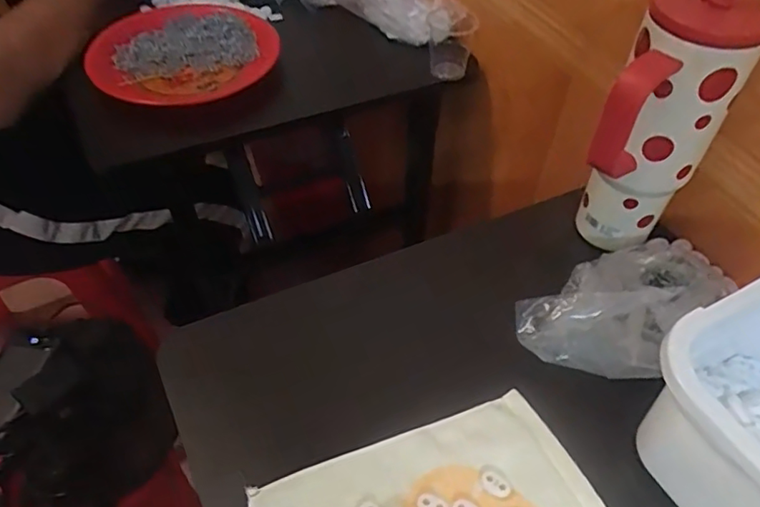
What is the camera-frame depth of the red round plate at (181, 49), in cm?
73.6
